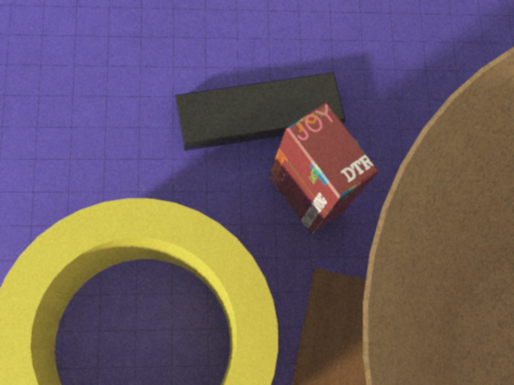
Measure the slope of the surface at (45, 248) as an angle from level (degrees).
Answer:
0
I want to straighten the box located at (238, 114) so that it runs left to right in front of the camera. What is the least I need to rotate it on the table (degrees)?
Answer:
11
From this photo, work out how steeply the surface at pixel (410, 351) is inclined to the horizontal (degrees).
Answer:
58
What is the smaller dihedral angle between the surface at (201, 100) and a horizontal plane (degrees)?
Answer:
0
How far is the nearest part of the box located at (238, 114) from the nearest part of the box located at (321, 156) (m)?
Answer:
0.01
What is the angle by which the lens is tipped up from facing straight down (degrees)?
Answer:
16
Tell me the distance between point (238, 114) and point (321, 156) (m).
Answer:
0.07
